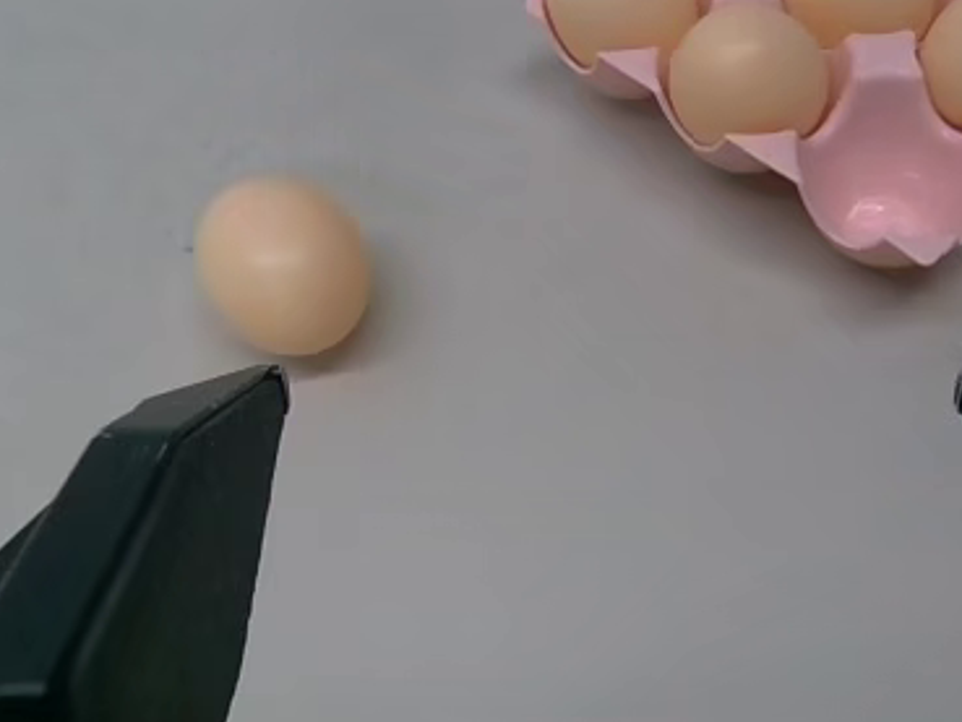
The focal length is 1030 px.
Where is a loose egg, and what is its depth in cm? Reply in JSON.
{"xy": [285, 264], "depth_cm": 22.5}
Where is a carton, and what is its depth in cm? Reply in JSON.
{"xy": [879, 191], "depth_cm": 26.1}
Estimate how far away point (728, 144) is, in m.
0.244
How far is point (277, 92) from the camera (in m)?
0.308
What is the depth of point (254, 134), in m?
0.297
